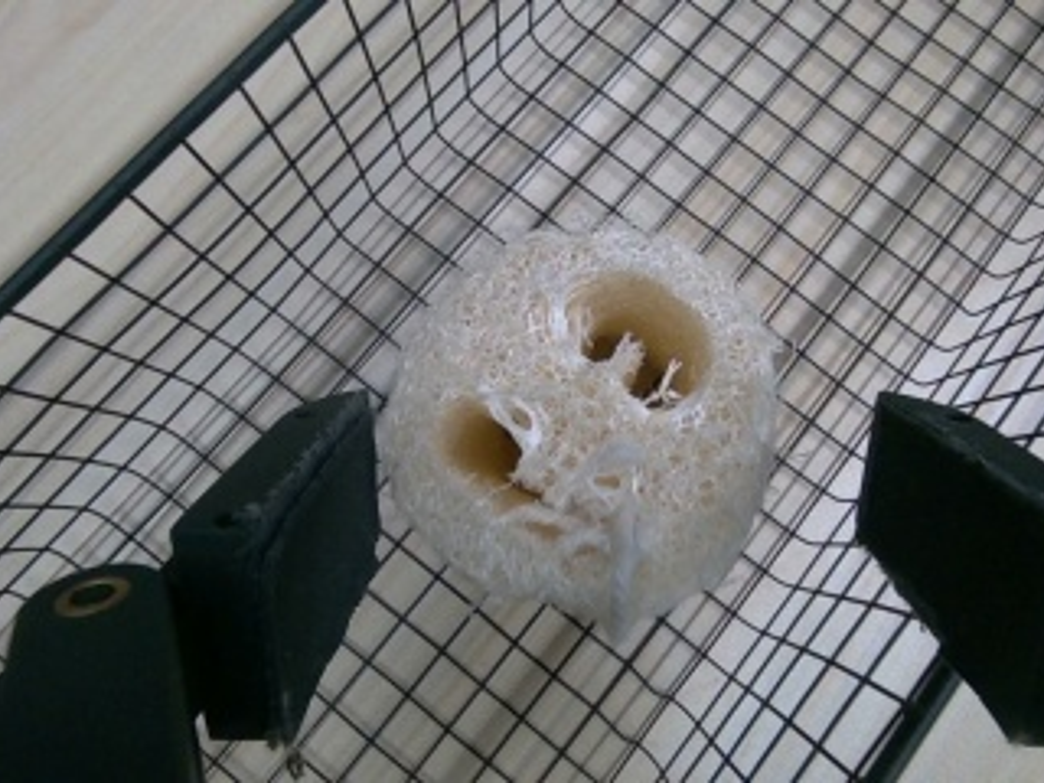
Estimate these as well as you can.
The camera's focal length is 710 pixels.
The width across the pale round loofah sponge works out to 5.6 centimetres.
